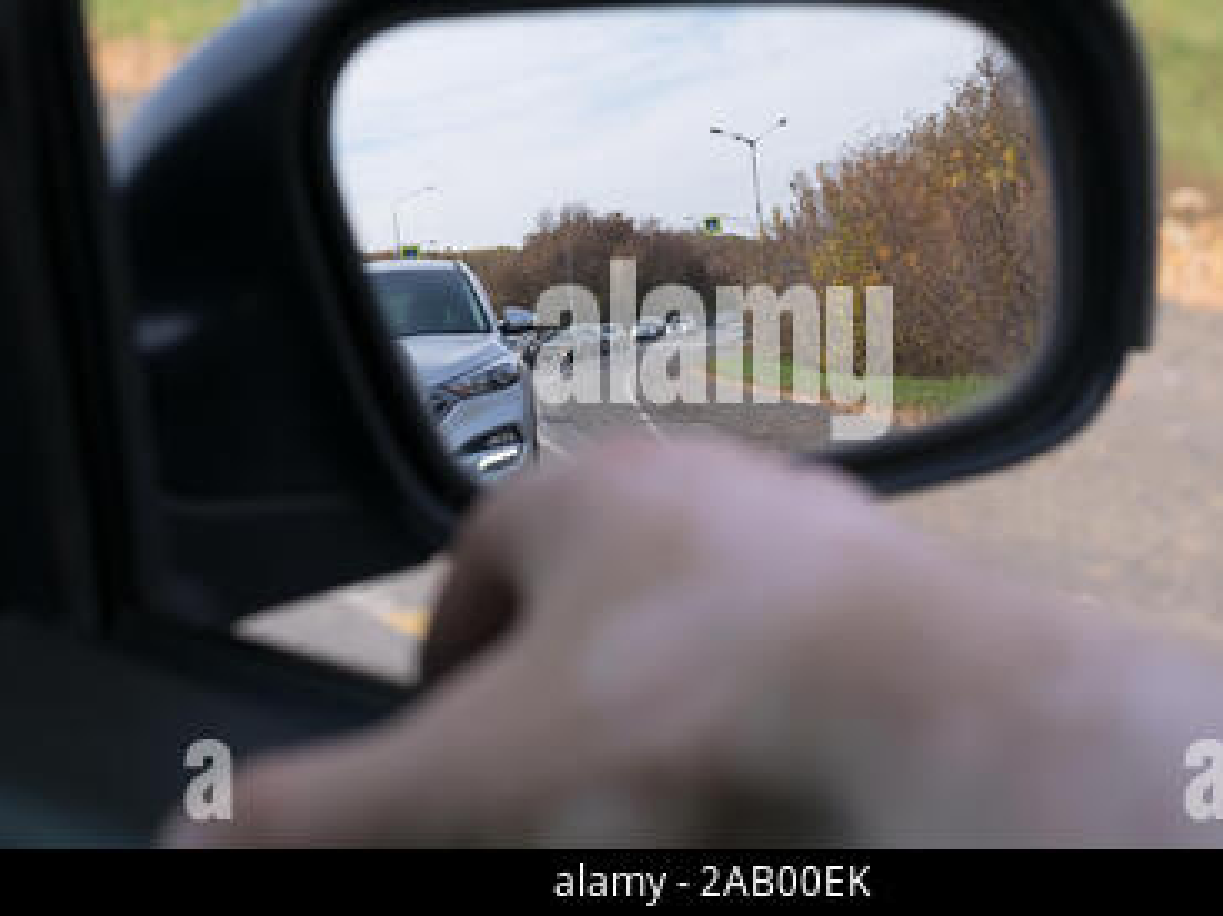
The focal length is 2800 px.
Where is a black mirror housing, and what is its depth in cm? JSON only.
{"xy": [304, 311], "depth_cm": 61.7}
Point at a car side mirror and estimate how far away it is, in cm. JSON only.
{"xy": [294, 211], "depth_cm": 61.2}
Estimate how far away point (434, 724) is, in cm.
37.3
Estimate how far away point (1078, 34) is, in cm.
66.7
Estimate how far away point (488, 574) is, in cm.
39.3
